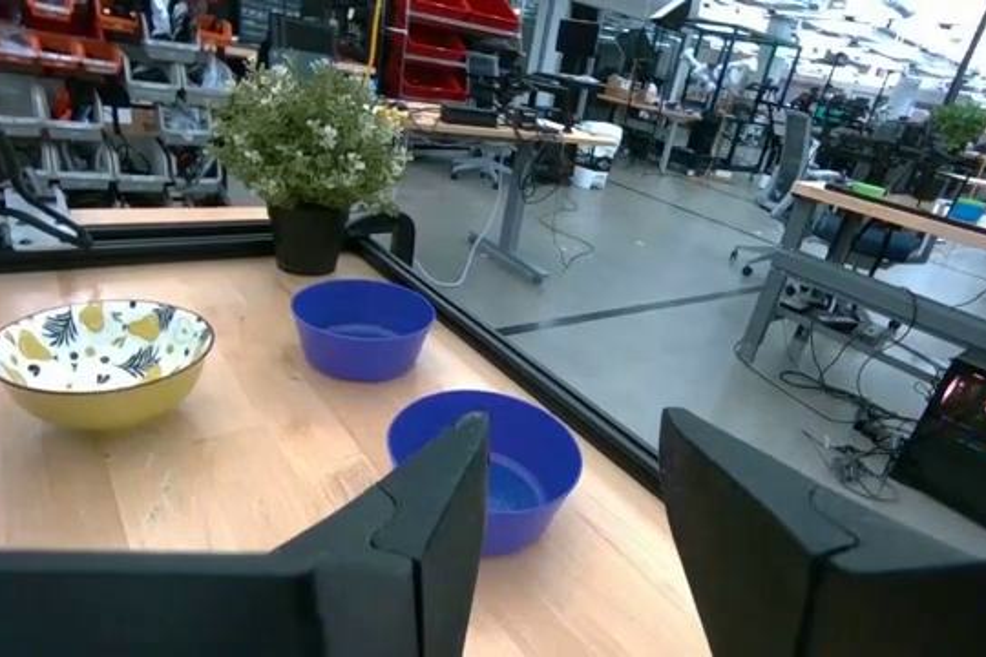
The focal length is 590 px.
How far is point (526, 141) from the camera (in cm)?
282.6
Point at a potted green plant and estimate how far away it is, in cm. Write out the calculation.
Location: (309, 145)
Endpoints: (255, 192), (394, 112)
Apparent size = sqrt((394 - 255)**2 + (192 - 112)**2) = 160 px
Real size ~ 16.0 cm
Depth = focal length * real size / apparent size = 590 * 16.0 / 160 = 59.0 cm
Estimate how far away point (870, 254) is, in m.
3.004
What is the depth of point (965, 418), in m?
1.990
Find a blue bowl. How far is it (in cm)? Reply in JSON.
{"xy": [360, 318], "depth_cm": 55.5}
